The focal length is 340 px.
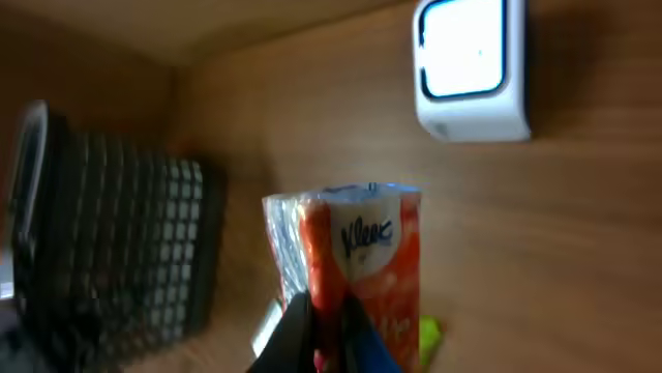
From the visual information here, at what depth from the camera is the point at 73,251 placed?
0.446 meters

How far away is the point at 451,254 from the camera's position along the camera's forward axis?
324 mm

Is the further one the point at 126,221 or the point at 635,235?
the point at 126,221

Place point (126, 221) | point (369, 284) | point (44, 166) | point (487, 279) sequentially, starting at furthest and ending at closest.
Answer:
1. point (126, 221)
2. point (44, 166)
3. point (487, 279)
4. point (369, 284)

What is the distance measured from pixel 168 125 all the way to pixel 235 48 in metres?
0.299

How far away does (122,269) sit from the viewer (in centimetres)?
50.4

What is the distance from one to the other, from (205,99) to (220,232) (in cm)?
30.4

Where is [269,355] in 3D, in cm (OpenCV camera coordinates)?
(-1.1, 3.1, 6.0)

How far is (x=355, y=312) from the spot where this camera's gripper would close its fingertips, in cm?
1.8

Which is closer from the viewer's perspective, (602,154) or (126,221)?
(602,154)

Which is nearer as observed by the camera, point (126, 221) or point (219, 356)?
point (126, 221)

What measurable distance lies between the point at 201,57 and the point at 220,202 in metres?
0.306

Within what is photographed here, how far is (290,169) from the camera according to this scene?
0.508m

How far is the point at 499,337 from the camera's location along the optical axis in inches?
11.33

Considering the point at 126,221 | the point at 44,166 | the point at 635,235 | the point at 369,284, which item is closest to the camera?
the point at 369,284

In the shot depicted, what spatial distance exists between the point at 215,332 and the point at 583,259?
0.570m

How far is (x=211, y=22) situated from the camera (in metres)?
0.527

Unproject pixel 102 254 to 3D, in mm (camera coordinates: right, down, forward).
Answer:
(-323, 99, 477)

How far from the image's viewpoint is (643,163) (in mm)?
236

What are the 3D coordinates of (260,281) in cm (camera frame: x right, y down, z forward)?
(-10.7, 15.1, 52.9)

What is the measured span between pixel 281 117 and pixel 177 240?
0.276m

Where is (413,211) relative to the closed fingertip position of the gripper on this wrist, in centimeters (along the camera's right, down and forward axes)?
(2.6, -2.7, 0.8)

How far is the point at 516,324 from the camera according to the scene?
280 mm

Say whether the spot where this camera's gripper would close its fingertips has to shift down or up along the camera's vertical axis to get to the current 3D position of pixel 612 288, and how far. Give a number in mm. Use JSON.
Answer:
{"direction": "down", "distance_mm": 40}

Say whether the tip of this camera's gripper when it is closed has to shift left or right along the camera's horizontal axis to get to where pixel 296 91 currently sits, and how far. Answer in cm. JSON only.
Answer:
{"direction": "left", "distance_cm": 4.8}

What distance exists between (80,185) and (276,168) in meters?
0.269

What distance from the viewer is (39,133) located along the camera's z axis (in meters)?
0.448
